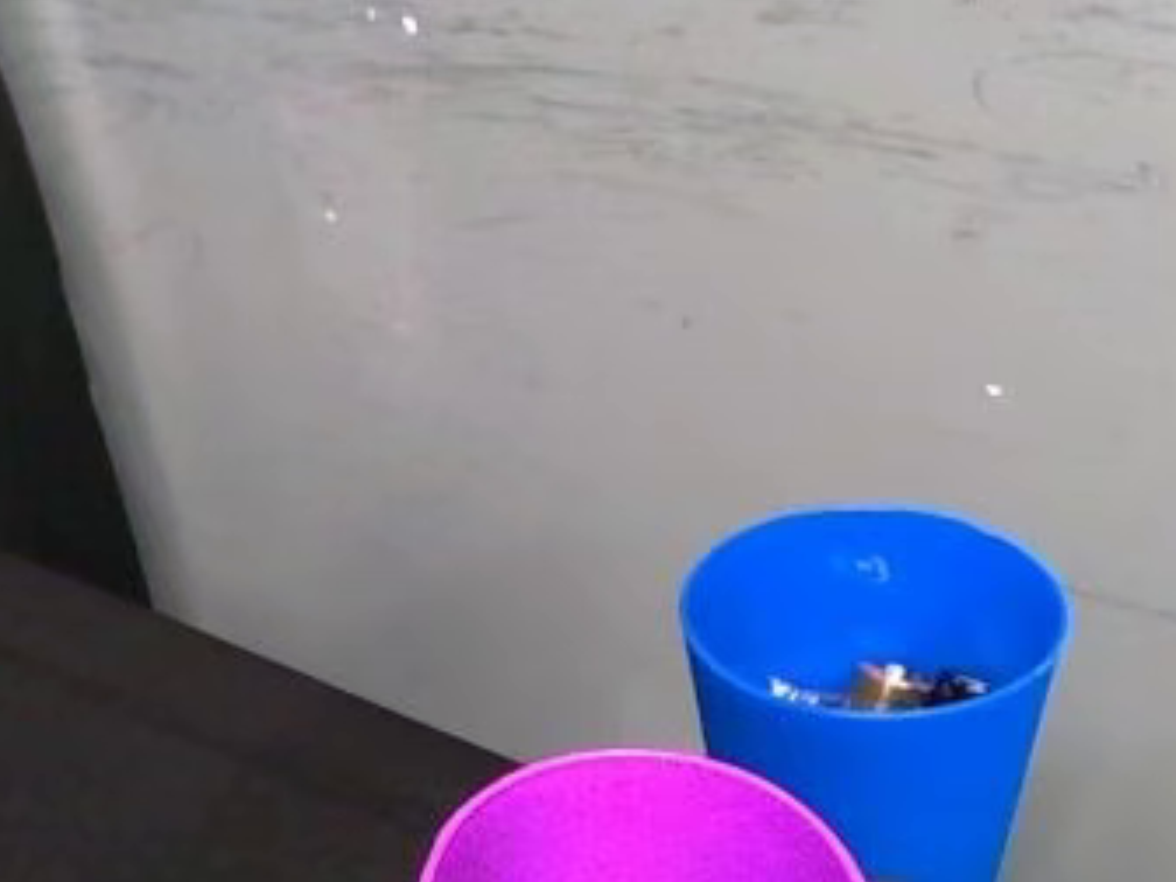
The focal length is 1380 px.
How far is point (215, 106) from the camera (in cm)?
83.4
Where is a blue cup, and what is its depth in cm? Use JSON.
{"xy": [810, 593], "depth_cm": 25.8}
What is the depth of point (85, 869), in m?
0.442
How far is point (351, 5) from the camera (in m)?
0.728
